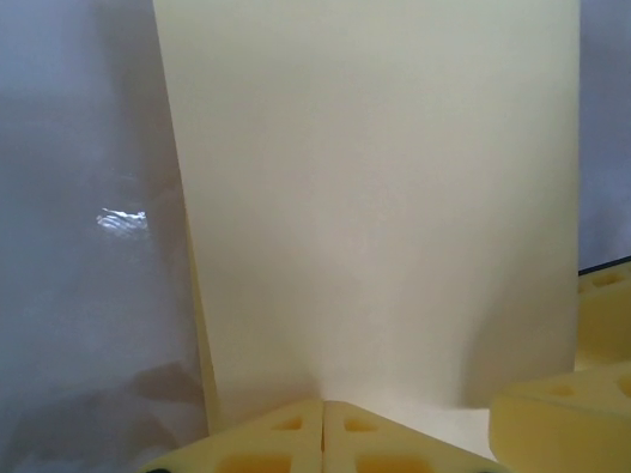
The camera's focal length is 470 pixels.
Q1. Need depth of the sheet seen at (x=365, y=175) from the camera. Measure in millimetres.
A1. About 94 mm.

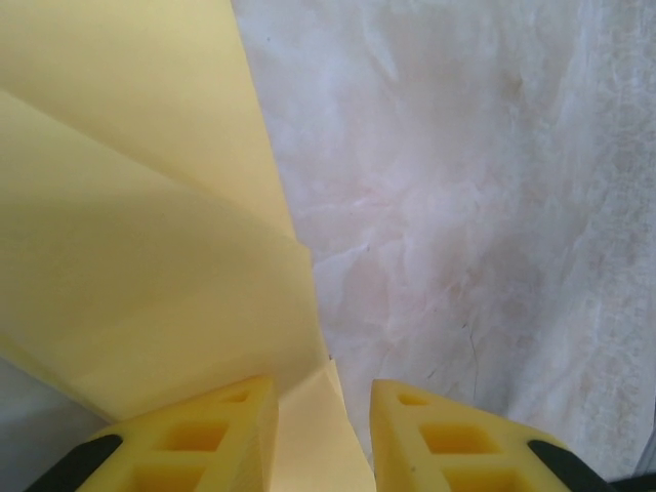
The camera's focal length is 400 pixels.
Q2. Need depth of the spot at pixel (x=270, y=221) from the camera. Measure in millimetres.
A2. About 93 mm.

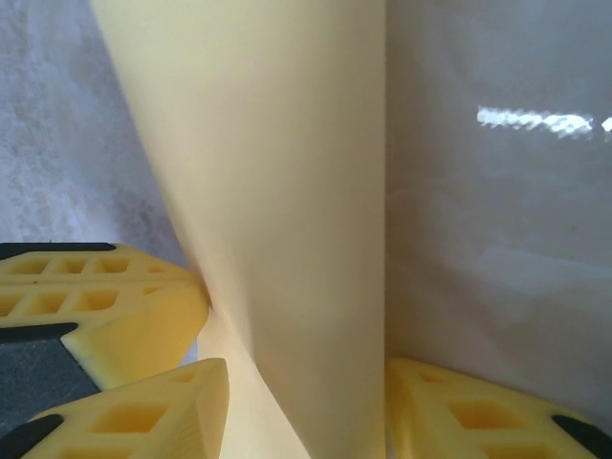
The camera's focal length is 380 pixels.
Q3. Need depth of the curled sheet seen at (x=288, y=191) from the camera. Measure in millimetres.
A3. About 85 mm.

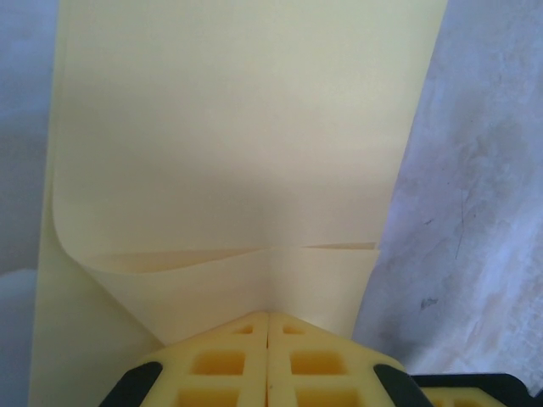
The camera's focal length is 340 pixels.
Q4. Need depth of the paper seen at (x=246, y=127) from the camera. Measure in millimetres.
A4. About 75 mm.

